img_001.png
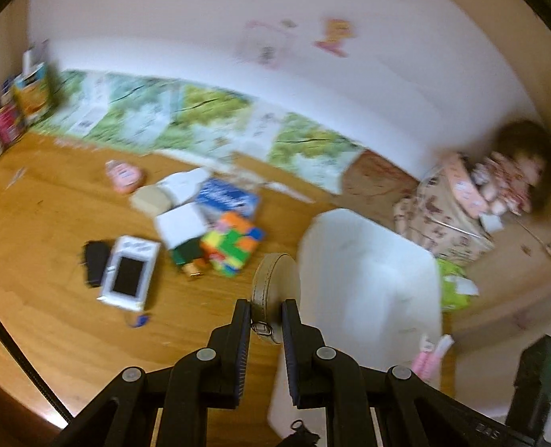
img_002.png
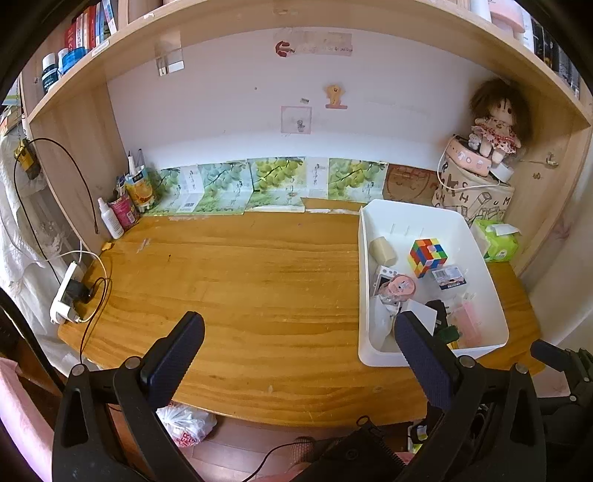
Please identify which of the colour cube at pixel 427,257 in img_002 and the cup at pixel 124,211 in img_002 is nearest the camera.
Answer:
colour cube
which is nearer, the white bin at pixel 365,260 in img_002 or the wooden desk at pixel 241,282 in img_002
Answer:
white bin
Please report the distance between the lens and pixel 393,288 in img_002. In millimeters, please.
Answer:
341
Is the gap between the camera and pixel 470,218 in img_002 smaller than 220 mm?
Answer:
No
